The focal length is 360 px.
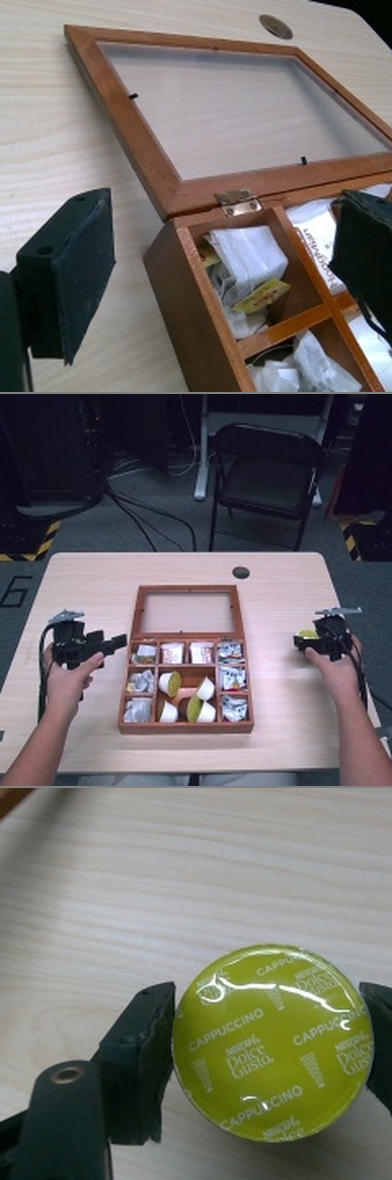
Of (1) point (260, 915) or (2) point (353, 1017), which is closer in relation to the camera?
(2) point (353, 1017)

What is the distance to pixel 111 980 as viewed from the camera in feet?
0.54

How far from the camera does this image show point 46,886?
19.4 centimetres

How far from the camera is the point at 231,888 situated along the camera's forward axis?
173 mm

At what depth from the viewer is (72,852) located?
20.2cm

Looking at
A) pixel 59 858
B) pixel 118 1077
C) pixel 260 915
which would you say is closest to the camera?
pixel 118 1077

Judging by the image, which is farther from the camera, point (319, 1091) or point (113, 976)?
point (113, 976)

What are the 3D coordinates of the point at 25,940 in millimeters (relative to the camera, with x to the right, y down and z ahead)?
(-82, -21, 182)

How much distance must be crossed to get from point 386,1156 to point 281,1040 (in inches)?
2.82

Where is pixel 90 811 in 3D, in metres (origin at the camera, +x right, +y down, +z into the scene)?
(-0.060, -0.100, 0.213)

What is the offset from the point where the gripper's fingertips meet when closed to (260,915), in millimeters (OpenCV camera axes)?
(9, -38, 53)

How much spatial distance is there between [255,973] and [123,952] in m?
0.10

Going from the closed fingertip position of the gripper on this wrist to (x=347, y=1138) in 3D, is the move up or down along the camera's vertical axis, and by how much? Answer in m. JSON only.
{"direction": "down", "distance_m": 0.048}

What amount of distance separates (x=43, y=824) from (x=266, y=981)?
0.19 m

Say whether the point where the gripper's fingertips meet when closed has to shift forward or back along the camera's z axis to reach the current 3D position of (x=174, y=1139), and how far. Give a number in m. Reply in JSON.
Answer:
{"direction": "forward", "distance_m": 0.021}

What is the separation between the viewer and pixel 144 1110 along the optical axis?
7.2 centimetres

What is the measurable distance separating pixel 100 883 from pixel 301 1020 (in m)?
0.14

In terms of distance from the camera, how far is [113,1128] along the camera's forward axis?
72 millimetres

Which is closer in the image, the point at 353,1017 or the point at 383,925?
the point at 353,1017

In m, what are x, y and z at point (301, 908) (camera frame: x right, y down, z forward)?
(0.050, -0.036, 0.162)

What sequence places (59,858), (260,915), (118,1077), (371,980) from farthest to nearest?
(59,858) → (260,915) → (371,980) → (118,1077)

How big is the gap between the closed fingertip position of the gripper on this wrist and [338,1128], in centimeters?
5.5

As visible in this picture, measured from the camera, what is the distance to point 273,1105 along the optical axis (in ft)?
0.27

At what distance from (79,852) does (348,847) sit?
0.14 m

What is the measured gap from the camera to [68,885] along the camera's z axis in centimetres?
19.2

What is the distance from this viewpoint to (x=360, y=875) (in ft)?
0.54

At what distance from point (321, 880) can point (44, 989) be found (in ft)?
0.46
